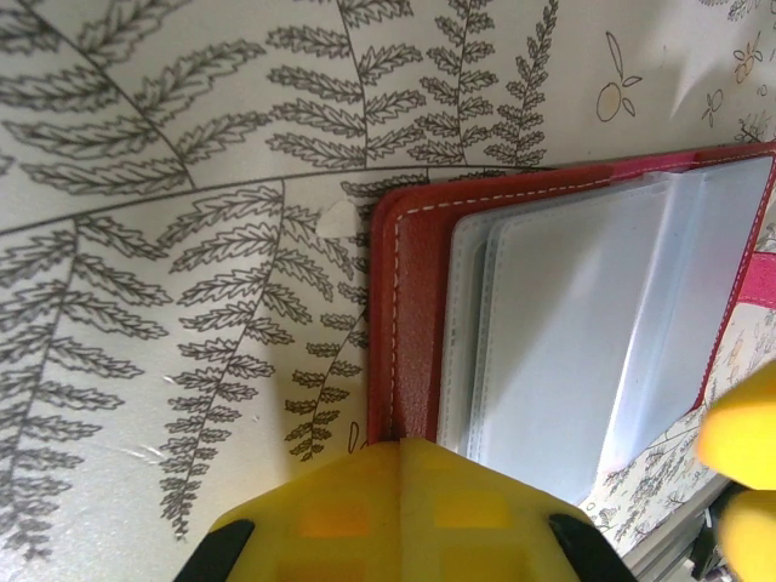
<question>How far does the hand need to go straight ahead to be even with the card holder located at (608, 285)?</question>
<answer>around 3.1 cm</answer>
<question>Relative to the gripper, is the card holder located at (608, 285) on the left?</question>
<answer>no</answer>
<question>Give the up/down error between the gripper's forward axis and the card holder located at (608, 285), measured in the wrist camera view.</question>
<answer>2.5 cm up</answer>
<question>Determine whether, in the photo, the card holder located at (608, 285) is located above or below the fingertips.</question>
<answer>above</answer>
